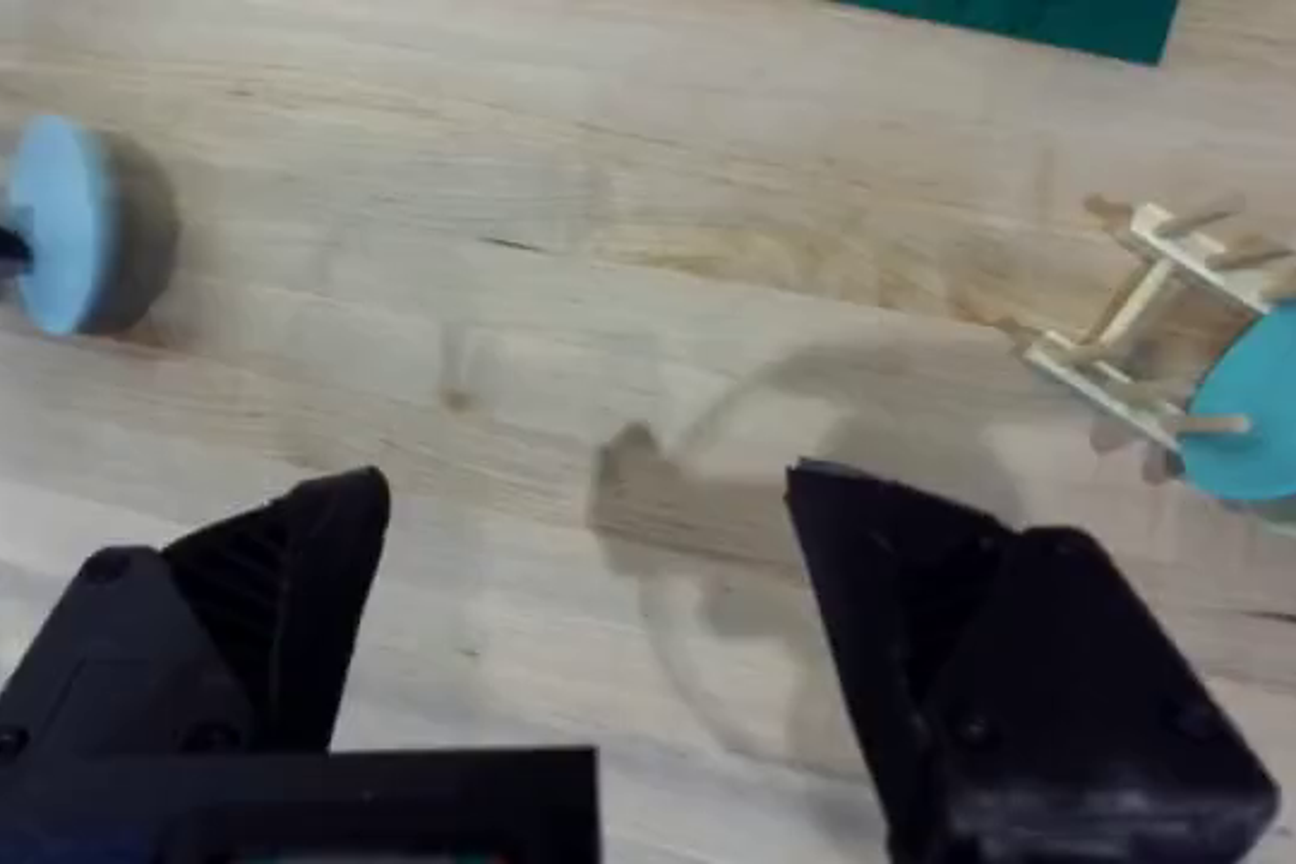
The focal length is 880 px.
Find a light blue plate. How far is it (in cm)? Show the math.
Pixel: (61, 202)
Edges: (52, 115), (74, 332)
Apparent size = √((74 − 52)² + (332 − 115)²) = 218 px
Real size ≈ 11.6 cm
Distance from the camera = focal length × real size / apparent size = 880 × 11.6 / 218 = 46.8 cm
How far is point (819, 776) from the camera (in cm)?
42.1
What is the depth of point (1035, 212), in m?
0.40
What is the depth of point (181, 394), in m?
0.48
